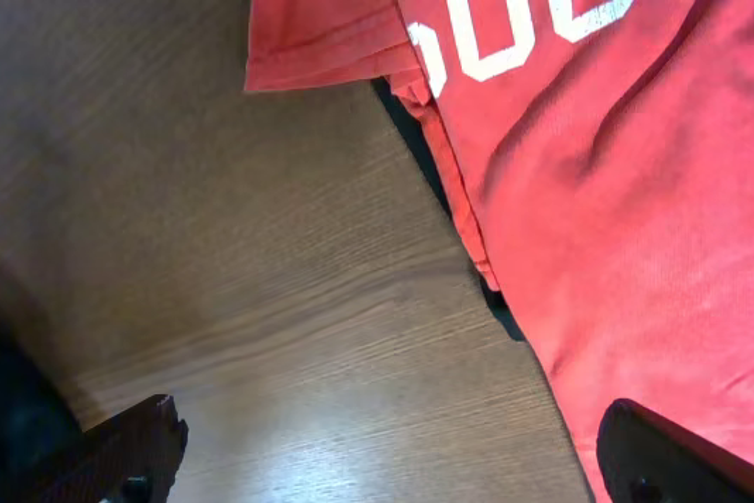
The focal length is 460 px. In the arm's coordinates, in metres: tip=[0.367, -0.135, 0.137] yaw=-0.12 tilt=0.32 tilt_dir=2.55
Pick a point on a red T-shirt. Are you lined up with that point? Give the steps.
Red T-shirt: at (630, 119)
Spot straight below the gripper: (467, 257)
Gap right in the picture ≈ 0.058 m
Gap up in the picture ≈ 0.059 m
Picture right, in the arm's axes = (cos(yaw), sin(yaw)) = (cos(-0.12), sin(-0.12)) = (0.993, -0.120)
Picture up, in the arm's axes = (-sin(yaw), cos(yaw)) = (0.120, 0.993)
Move = gap right × picture right + gap up × picture up = 0.058 × (0.993, -0.120) + 0.059 × (0.120, 0.993) = (0.065, 0.052) m
Target = tip + move = (0.367, -0.135) + (0.065, 0.052) = (0.432, -0.083) m
Distance to move = √(0.065² + 0.052²) = 0.083 m
Lined up (within 0.02 m)? 0.083 ≥ 0.02, so no
